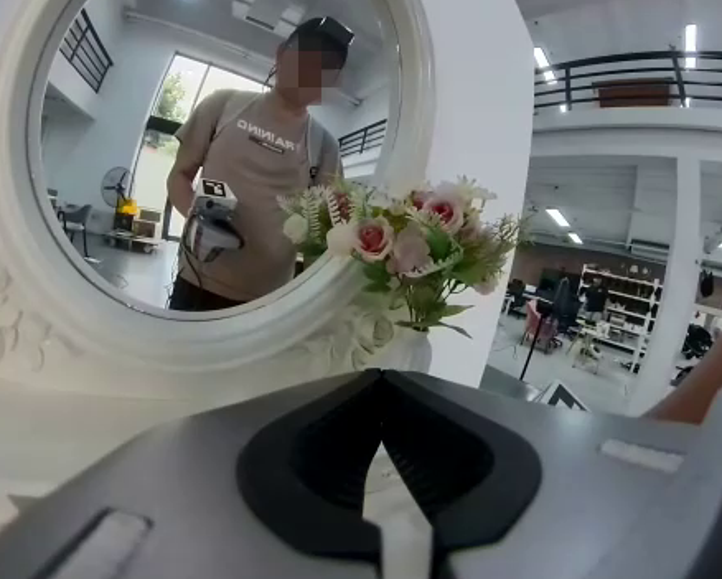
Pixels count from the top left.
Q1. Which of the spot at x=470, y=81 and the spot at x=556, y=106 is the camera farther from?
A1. The spot at x=556, y=106.

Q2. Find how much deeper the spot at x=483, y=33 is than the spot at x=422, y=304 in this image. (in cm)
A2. It's 9.7 centimeters farther away.

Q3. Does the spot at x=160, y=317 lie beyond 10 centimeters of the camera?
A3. Yep.

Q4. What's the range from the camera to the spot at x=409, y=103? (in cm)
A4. I'd estimate 29.7 centimeters.

